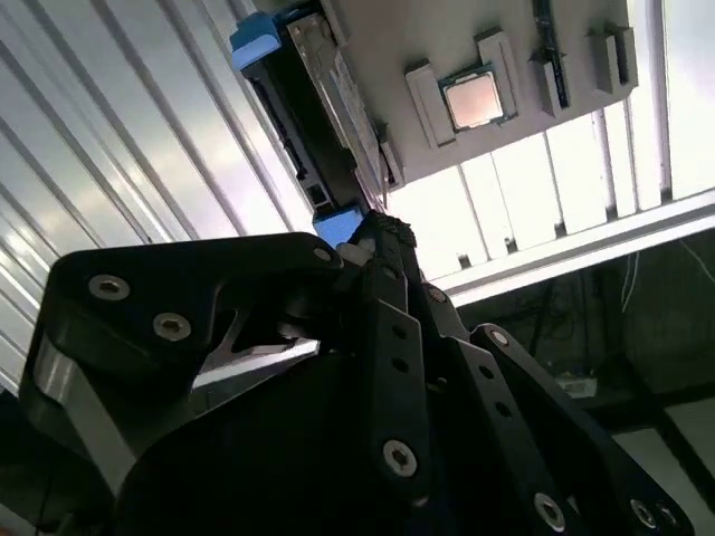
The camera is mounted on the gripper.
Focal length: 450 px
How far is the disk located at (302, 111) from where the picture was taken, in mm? 161
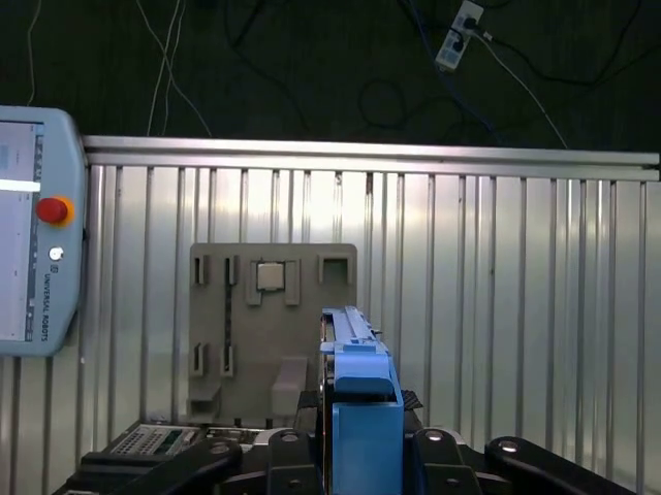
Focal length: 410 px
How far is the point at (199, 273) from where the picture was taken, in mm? 488
